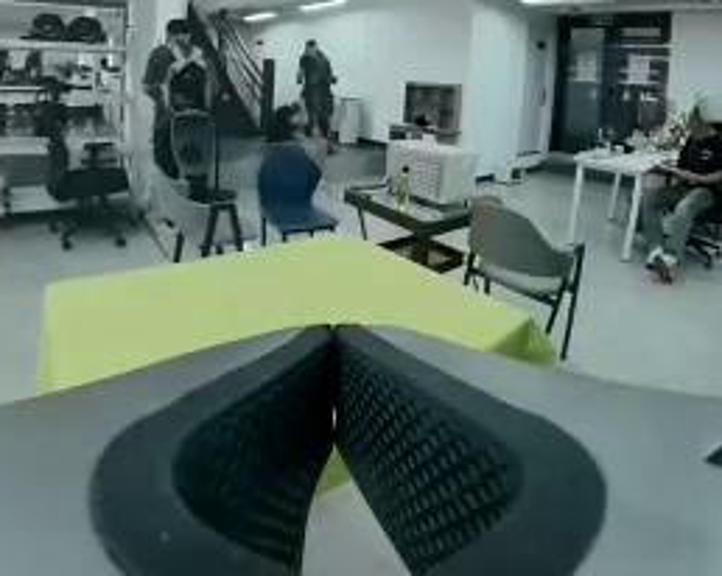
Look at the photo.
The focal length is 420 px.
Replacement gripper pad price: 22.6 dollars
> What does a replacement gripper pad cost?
A replacement gripper pad costs 22.6 dollars.
> From where this photo was taken, how far away is point (667, 107)? Roughly is fine.
5.9m
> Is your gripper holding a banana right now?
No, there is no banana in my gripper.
> Verify: point (493, 51) has smaller depth from the camera than the tablecloth at (247, 292). True or false?
false
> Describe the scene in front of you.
I see an indoor workspace with a table covered by a yellow-green cloth just beyond my dark gripper fingers. Around it are several chairs, a low dark cart with a bottle and a pale boxy object, and shelves on the left. A few people are in the background, and one person is sitting by a white table on the right.
